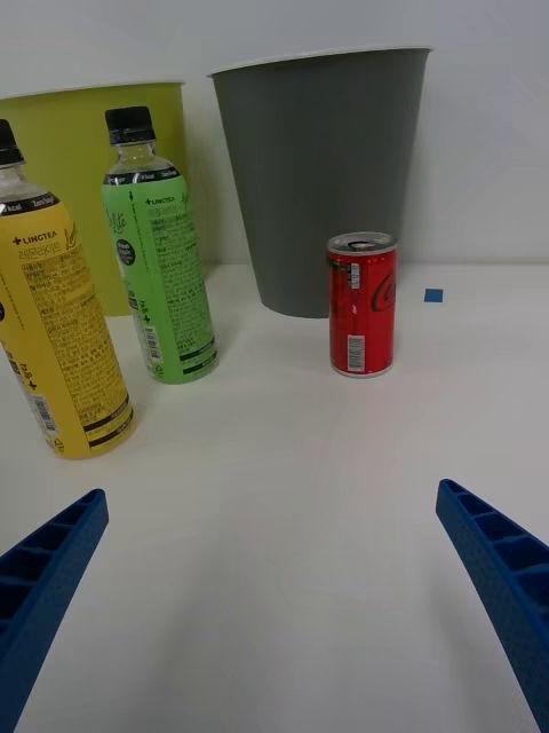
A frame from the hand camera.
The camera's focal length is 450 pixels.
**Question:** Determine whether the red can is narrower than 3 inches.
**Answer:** yes

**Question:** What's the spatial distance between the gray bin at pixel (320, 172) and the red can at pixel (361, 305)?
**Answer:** about 5.4 inches

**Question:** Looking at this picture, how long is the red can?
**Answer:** about 4.4 inches

